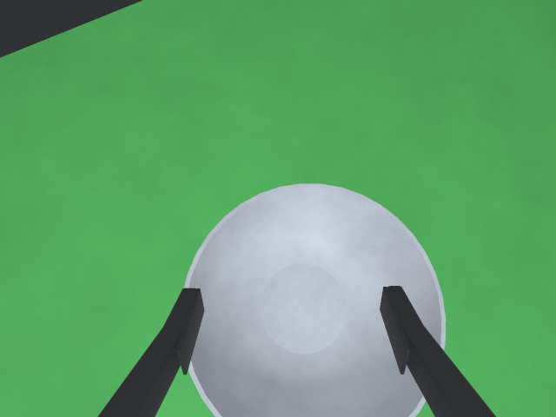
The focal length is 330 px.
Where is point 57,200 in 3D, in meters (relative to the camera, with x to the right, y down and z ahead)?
(-0.191, -0.007, 0.288)

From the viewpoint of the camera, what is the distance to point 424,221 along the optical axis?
12.03 inches

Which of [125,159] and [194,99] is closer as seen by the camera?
[125,159]

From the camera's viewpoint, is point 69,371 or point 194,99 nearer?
point 69,371

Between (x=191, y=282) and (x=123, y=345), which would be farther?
(x=123, y=345)

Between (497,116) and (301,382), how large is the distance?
12.54 inches

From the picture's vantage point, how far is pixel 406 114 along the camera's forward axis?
0.335 meters

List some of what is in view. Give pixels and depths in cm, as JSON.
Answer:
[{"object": "bowl", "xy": [307, 307], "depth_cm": 27.5}]

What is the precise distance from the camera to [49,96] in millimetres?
314

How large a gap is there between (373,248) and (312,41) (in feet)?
0.749

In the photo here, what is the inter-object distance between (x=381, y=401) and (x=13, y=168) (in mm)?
353

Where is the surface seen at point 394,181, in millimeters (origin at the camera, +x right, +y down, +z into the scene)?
(110, -26, 314)

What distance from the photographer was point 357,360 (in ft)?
0.847

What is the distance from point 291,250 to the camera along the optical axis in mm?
284

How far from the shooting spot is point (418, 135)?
0.329 meters

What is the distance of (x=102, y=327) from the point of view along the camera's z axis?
264mm

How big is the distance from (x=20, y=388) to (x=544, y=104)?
1.772 ft

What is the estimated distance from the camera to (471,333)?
11.09 inches
